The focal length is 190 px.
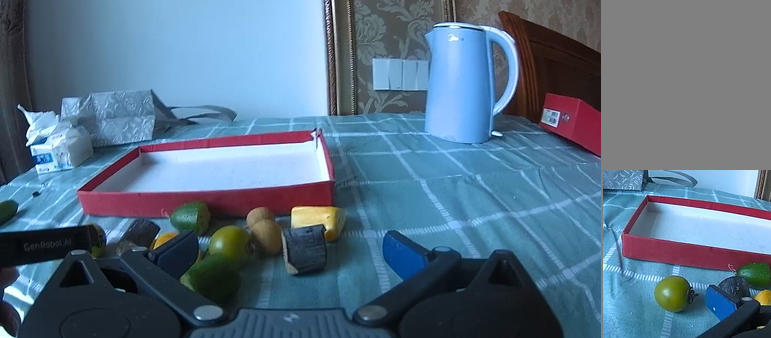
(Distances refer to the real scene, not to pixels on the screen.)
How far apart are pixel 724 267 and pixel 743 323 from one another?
172 mm

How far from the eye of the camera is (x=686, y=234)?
32.4 cm

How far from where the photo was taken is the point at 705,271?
0.828 feet

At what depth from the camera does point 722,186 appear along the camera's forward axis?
0.78m

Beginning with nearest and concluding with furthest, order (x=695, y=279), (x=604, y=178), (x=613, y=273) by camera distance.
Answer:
(x=613, y=273) < (x=695, y=279) < (x=604, y=178)

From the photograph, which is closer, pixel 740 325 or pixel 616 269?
pixel 740 325

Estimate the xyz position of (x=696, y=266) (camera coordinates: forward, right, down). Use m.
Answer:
(0.251, 0.013, 0.016)

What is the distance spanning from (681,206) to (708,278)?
20.8cm

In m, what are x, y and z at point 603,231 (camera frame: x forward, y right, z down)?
(0.293, -0.134, -0.037)

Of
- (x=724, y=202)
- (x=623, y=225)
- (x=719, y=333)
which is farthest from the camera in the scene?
(x=724, y=202)

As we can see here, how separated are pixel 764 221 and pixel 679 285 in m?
0.32

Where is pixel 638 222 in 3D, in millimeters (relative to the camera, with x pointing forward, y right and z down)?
(312, -79, -52)

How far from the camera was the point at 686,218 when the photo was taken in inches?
15.06

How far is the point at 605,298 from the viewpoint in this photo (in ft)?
0.59

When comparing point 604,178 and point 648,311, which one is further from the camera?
point 604,178

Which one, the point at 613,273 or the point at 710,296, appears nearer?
the point at 710,296

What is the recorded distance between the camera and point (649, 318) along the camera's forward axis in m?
0.17

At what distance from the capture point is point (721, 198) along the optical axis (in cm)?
56.5

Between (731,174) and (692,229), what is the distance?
52.7 centimetres

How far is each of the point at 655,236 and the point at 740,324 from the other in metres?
0.24

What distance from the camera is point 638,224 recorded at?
306 mm

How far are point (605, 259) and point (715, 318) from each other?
0.500ft

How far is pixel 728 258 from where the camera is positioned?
24.0 centimetres
